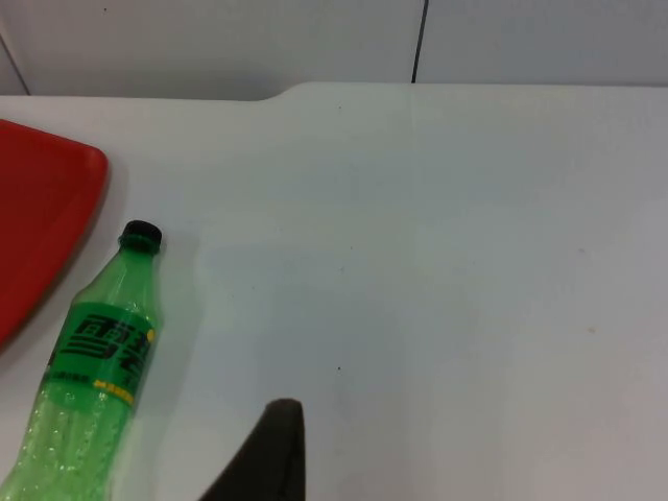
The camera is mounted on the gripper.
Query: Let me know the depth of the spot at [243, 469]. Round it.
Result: around 9 cm
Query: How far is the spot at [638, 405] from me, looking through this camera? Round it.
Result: around 47 cm
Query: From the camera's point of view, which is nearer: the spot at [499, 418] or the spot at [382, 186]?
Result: the spot at [499, 418]
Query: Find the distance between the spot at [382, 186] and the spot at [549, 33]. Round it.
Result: around 21 cm
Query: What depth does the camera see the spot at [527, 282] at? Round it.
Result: around 53 cm
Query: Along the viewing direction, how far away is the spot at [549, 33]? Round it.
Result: around 60 cm
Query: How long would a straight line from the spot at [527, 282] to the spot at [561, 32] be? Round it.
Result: around 25 cm
